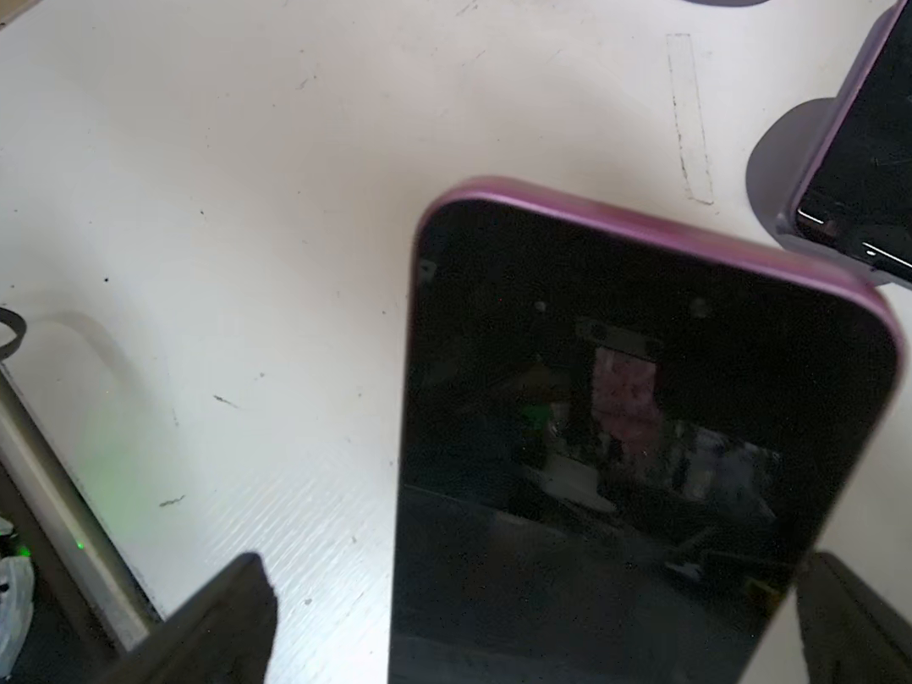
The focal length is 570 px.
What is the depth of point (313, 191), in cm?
26.8
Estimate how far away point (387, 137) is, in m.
0.276
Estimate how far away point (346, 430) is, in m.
0.229
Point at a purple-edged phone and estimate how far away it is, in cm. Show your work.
Location: (618, 470)
Endpoints: (399, 449), (808, 556)
Apparent span = √((808 - 399)² + (556 - 449)²) = 423 px
Physical span ≈ 7.1 cm
Depth = focal length · physical span / apparent span = 570 · 7.1 / 423 = 9.6 cm
